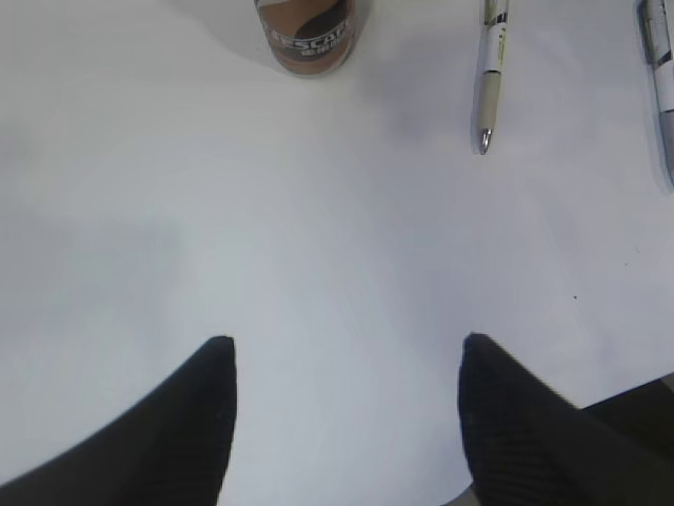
**Question:** relative position of the coffee bottle at pixel 310,32 wrt fingertips in gripper coords
No need to be exact.
**Answer:** 2 centimetres to the left, 7 centimetres up, 21 centimetres forward

**Question:** Relative to my fingertips, how far to the side is the pen at pixel 488,116? No need to be exact.
**Answer:** 10 centimetres to the right

**Question:** vertical offset, wrist-cam image, gripper line to the pen at pixel 488,116
No need to be exact.
**Answer:** 2 centimetres up

